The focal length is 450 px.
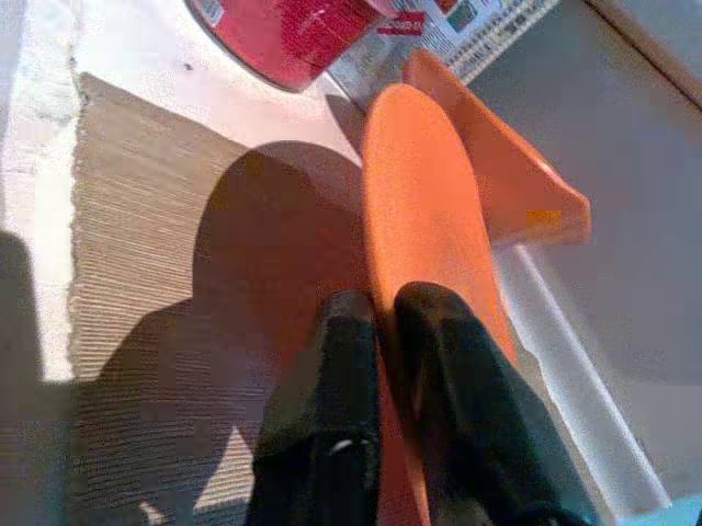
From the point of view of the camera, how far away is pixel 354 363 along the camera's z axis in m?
0.067

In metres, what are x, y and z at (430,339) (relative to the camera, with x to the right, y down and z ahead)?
(0.013, 0.013, 0.075)

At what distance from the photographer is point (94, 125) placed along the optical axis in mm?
160

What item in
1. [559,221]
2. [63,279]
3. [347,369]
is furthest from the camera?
[559,221]

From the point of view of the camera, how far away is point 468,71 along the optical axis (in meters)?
0.387

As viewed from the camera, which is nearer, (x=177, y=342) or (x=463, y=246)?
(x=177, y=342)

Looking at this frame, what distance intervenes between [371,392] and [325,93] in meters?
0.347

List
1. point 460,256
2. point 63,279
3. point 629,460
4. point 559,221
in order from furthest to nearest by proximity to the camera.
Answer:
point 629,460 → point 559,221 → point 460,256 → point 63,279

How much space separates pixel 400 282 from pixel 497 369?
0.122 ft

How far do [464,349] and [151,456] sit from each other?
8.8 cm

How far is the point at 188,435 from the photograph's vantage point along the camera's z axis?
0.397 feet

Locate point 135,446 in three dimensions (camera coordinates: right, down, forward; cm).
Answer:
(-5.5, 4.7, 11.1)

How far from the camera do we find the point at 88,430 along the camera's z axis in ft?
0.350

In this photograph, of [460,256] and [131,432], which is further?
[460,256]

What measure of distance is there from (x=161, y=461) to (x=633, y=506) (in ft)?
1.127

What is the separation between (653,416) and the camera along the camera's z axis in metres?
0.326

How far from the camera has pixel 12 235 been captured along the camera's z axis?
0.388 feet

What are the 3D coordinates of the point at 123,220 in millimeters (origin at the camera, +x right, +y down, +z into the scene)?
(-75, -12, 145)

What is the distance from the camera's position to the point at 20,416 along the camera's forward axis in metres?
0.100

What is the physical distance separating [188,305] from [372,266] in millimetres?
74

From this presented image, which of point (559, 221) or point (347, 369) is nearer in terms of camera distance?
point (347, 369)

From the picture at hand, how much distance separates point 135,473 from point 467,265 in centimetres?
15.2

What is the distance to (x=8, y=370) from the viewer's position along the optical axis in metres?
0.102
